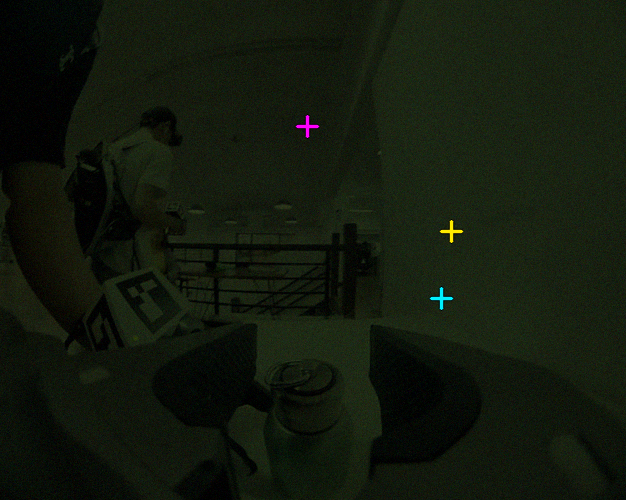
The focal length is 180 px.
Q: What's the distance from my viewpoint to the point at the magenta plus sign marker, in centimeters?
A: 315.6 centimeters
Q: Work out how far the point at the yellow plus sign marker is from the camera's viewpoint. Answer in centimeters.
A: 45.5 centimeters
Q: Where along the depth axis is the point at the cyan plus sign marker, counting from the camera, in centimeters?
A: 49.5 centimeters
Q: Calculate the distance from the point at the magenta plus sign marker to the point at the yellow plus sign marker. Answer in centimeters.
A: 364.2 centimeters
